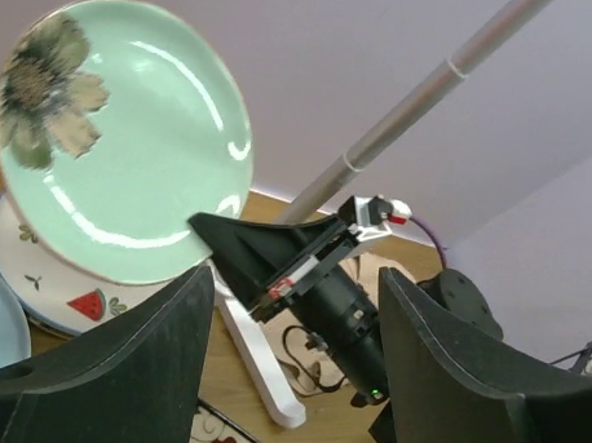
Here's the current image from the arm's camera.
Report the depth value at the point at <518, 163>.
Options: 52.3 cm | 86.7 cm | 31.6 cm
86.7 cm
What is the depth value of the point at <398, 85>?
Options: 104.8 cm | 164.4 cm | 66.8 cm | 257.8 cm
66.8 cm
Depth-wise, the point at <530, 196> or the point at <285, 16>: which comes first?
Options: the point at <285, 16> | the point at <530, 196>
the point at <285, 16>
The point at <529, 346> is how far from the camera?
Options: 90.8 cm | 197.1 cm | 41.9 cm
90.8 cm
